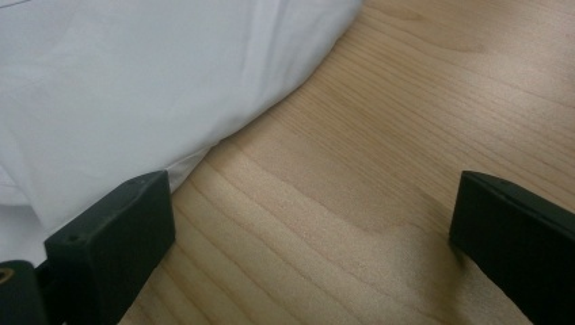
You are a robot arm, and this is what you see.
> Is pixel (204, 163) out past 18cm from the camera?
Nope.
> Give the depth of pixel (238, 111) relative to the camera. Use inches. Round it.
4in.
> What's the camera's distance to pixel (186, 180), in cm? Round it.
10cm.
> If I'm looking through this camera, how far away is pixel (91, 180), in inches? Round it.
3in.
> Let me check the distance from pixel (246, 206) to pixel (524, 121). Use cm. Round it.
11cm.
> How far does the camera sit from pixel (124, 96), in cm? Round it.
11cm.
